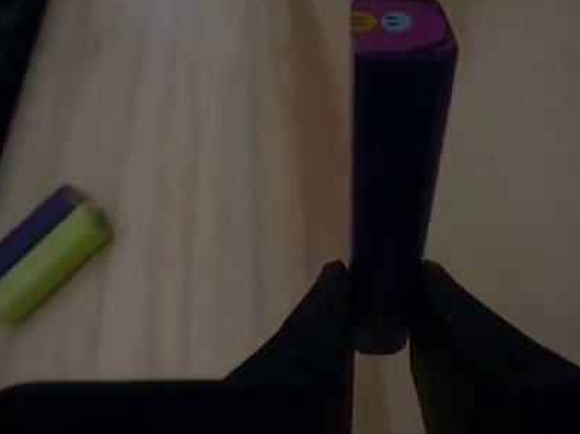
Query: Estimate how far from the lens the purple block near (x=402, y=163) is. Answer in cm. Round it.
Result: About 7 centimetres.
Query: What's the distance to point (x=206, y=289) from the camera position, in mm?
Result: About 217 millimetres.
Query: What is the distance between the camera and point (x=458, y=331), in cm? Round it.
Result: About 7 centimetres.
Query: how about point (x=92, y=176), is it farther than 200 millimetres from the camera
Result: Yes.
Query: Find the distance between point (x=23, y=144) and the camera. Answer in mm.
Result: About 361 millimetres.
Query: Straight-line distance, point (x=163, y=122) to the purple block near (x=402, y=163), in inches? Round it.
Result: About 9 inches.
